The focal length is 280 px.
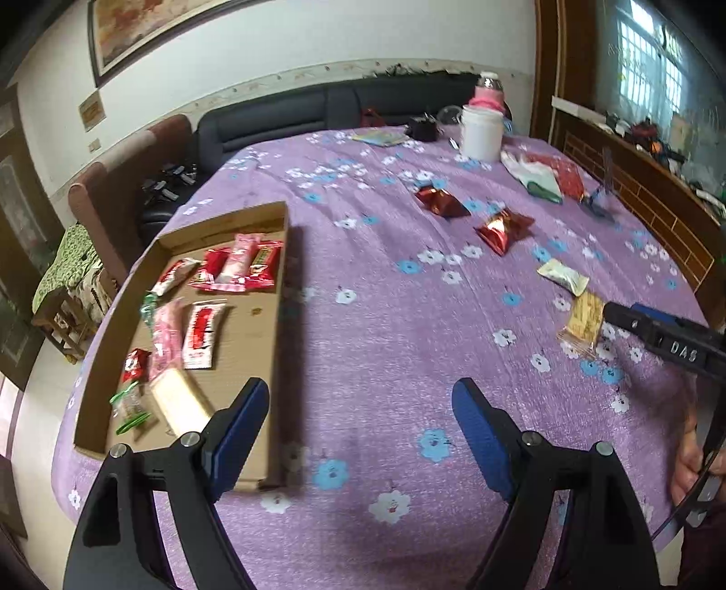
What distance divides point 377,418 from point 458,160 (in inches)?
18.97

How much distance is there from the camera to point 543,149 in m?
0.51

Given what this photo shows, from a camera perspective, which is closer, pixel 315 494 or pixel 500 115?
pixel 315 494

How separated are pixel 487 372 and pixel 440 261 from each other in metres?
0.13

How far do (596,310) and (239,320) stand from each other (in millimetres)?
351

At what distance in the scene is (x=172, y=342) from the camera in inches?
8.42

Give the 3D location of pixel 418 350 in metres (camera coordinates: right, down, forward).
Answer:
(0.045, 0.036, 0.215)

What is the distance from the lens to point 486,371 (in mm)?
196

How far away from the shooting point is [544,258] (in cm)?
27.1

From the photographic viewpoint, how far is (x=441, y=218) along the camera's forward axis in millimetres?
331

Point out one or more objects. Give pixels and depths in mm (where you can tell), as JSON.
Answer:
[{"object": "tray", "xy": [279, 254]}, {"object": "dark sofa", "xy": [282, 118], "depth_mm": 1231}]

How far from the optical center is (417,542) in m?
0.12

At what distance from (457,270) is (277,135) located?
1.46 metres

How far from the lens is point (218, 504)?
0.14 m

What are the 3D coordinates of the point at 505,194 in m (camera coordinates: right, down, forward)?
(0.217, -0.166, 0.354)

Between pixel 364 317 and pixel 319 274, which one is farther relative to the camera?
pixel 319 274

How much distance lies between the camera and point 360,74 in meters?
1.23

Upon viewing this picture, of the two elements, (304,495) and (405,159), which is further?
(405,159)
